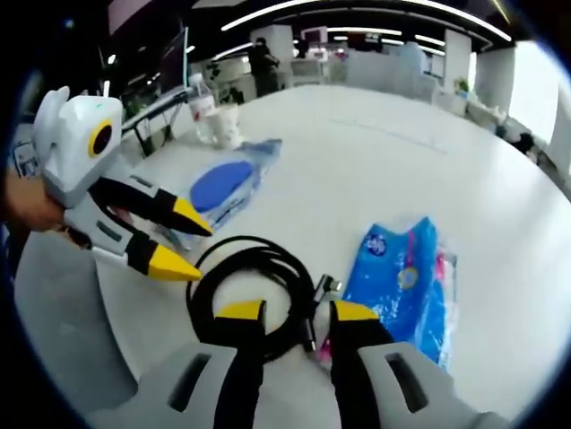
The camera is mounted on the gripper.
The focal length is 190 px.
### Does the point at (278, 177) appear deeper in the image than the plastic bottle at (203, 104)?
No

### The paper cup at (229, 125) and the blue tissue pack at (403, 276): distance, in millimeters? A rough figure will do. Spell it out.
Three hundred seventy-five millimetres

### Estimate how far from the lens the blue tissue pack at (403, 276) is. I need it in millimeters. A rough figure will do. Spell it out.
One hundred twenty-five millimetres

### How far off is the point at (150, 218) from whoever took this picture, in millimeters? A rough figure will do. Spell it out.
One hundred fifty-one millimetres

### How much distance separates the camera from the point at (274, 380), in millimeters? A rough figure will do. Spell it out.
One hundred millimetres

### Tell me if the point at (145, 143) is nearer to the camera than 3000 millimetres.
Yes

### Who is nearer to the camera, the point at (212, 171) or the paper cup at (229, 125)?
The point at (212, 171)

